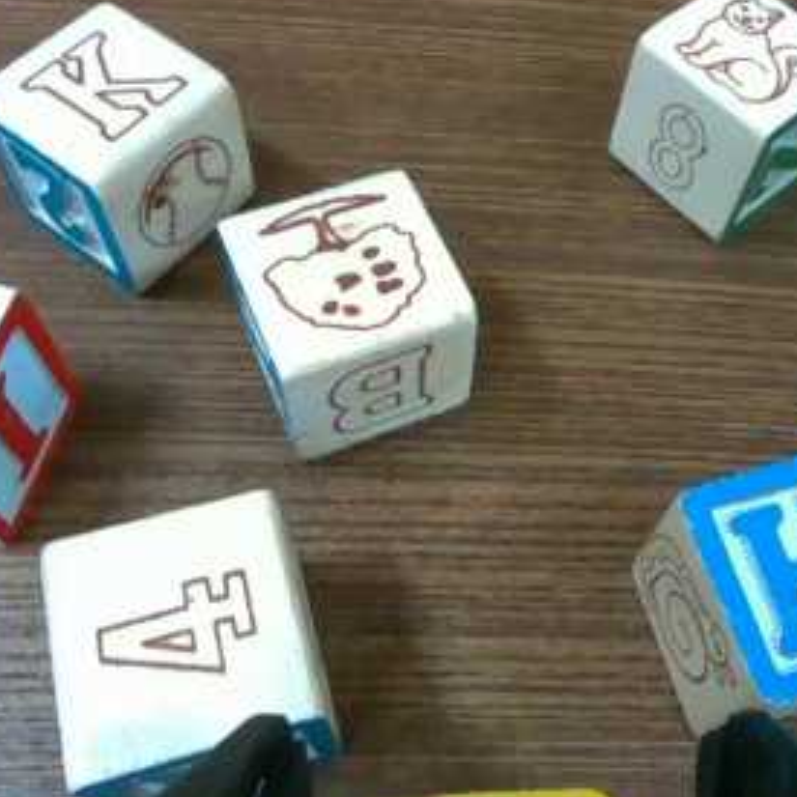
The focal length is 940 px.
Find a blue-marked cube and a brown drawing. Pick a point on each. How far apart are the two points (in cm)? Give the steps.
Blue-marked cube: pixel (783, 572), depth ≈ 12.2 cm
Brown drawing: pixel (346, 285), depth ≈ 13.6 cm
Difference in the image plane ≈ 7.1 cm
Depth difference = 13.6 - 12.2 = 1.4 cm
Distance = √(difference in the image plane² + depth difference²) = √(7.1² + 1.4²) = 7.2 cm
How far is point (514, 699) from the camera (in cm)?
14.1
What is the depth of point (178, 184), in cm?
15.5
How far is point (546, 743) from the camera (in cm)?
13.8
